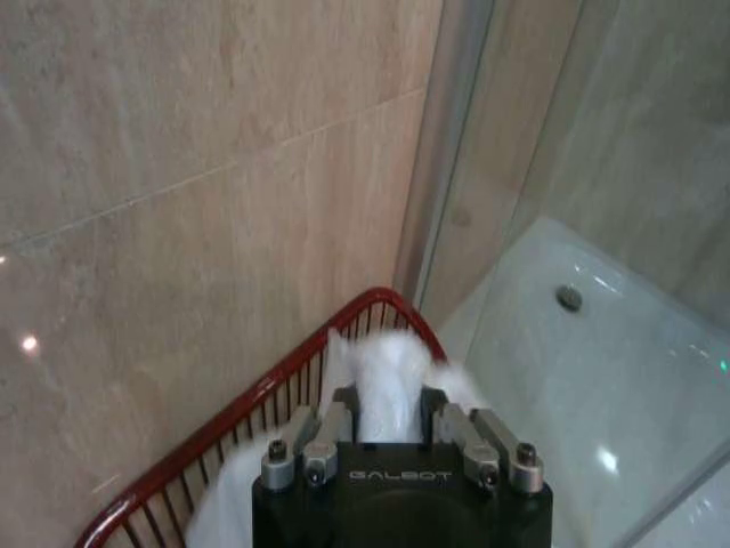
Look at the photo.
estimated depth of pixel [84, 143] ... 18.8 cm
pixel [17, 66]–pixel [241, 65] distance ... 11.0 cm
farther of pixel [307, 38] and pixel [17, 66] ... pixel [307, 38]
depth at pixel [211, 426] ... 35.5 cm
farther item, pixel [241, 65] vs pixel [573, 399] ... pixel [573, 399]
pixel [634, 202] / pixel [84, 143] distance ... 123.8 cm
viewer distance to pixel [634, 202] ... 104.8 cm
